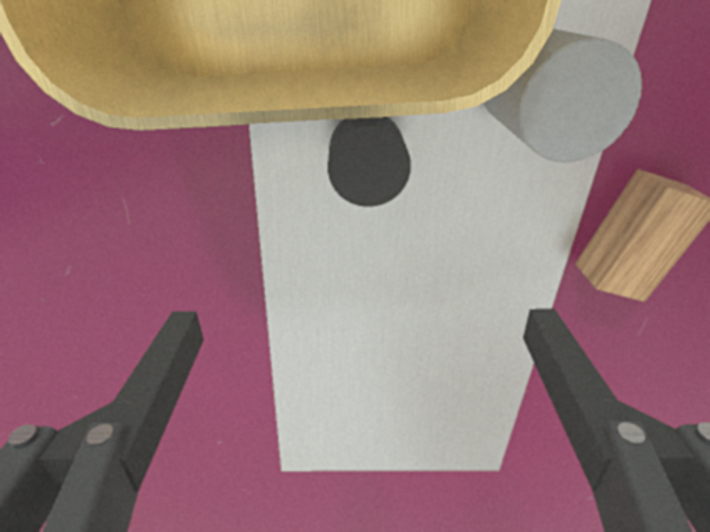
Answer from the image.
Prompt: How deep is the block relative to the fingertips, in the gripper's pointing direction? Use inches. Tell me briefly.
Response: Something like 5.2 inches.

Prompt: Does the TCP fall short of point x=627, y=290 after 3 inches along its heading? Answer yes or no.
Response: Yes.

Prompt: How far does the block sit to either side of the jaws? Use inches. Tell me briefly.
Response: Probably 6.5 inches right.

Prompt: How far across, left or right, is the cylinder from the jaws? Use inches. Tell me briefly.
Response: 3.3 inches right, roughly.

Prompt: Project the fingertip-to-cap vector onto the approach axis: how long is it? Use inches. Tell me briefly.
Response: About 4.9 inches, forward only.

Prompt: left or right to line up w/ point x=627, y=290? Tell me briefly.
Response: Confirmed: right.

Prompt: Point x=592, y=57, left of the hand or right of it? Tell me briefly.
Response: My answer: right.

